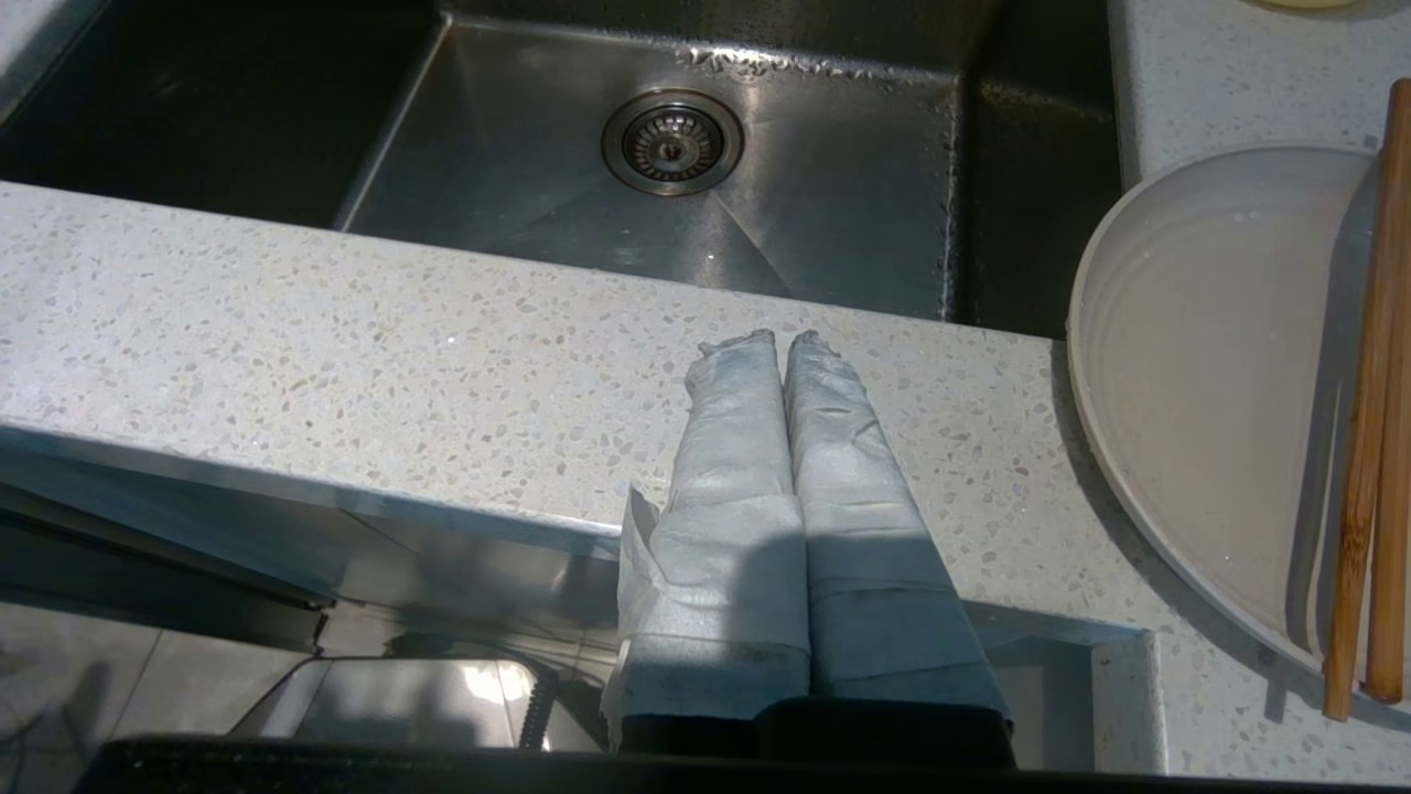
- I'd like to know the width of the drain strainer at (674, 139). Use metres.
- about 0.117 metres
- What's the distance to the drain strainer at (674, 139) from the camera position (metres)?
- about 0.602 metres
